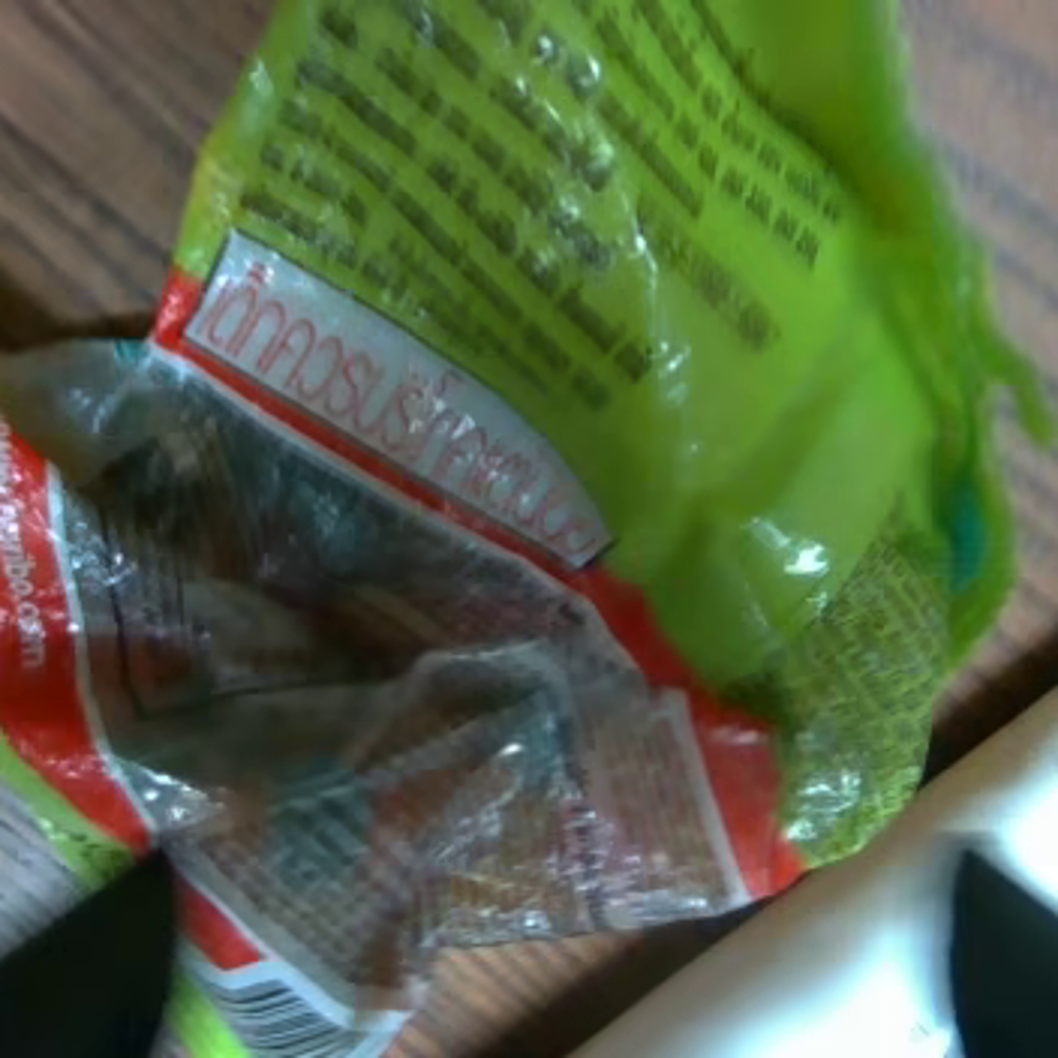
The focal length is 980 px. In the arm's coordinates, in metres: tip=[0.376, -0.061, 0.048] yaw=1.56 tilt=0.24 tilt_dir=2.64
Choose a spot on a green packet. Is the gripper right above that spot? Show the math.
Green packet: pixel (437, 590)
Going straight down, the gripper lands at: (528, 823)
Error right in the image: about -0.009 m
Error up in the image: about 0.026 m
Image right, in the arm's axes = (cos(yaw), sin(yaw)) = (cos(1.56), sin(1.56)) = (0.011, 1.000)
Image up, in the arm's axes = (-sin(yaw), cos(yaw)) = (-1.000, 0.011)
Move = error right * image right + error up * image up = -0.009 * (0.011, 1.000) + 0.026 * (-1.000, 0.011) = (-0.026, -0.009) m
Goal = tip + move = (0.376, -0.061) + (-0.026, -0.009) = (0.350, -0.070) m
Length of the move = sqrt((-0.026)^2 + (-0.009)^2) = 0.028 m
Lined up (within 0.02 m)? 0.028 >= 0.02, so no
